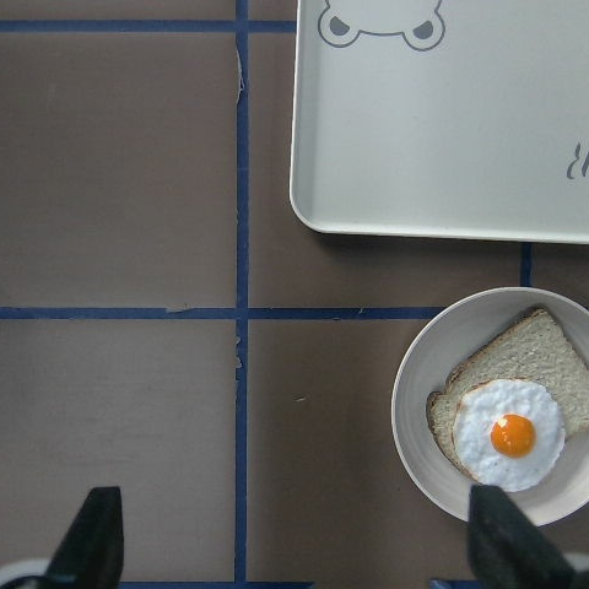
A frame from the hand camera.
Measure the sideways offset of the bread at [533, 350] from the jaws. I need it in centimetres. 21.8 centimetres to the right
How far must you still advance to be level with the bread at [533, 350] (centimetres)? approximately 30.4 centimetres
